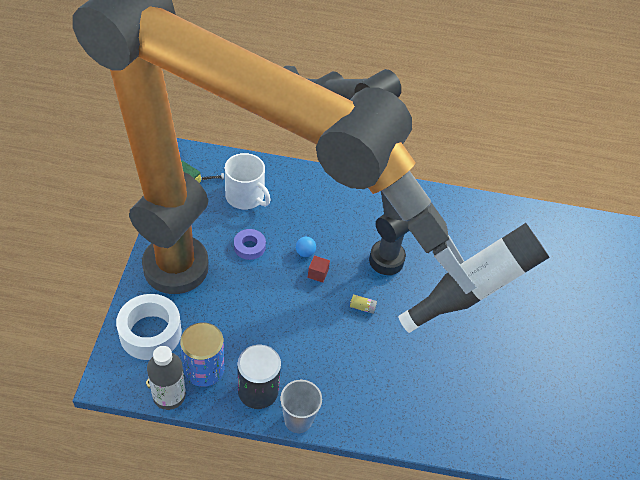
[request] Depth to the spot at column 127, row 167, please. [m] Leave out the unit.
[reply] 2.86
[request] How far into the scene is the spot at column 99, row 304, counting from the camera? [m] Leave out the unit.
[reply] 2.47
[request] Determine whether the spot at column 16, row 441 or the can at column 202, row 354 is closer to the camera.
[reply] can at column 202, row 354
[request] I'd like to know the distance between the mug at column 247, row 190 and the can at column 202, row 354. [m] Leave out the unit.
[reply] 0.43
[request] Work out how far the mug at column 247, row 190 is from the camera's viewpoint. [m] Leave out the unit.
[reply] 1.58
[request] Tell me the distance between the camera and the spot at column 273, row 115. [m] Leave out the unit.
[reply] 1.04
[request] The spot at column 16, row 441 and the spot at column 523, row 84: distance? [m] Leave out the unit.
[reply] 2.51
